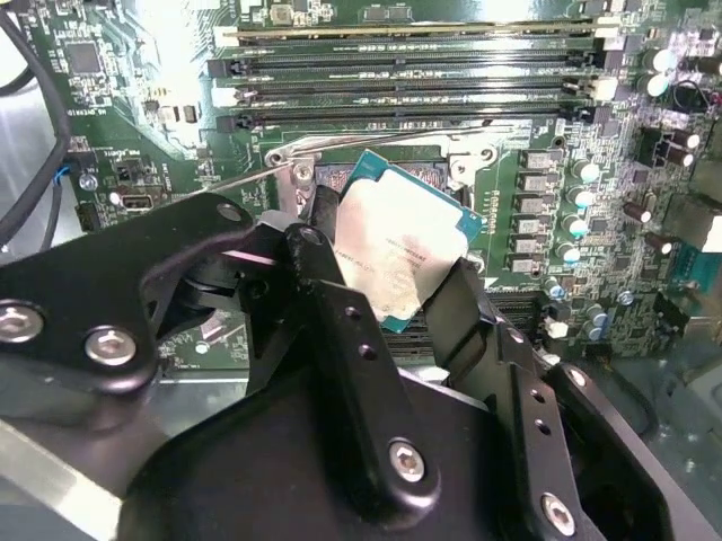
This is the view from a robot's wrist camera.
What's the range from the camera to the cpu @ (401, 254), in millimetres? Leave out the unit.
145
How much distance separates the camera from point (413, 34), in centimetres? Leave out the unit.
17.8
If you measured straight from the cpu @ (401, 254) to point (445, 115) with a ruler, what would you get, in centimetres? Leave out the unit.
8.1
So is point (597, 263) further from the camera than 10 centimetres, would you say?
yes
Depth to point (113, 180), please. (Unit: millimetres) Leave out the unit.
207
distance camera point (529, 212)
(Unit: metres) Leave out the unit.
0.214
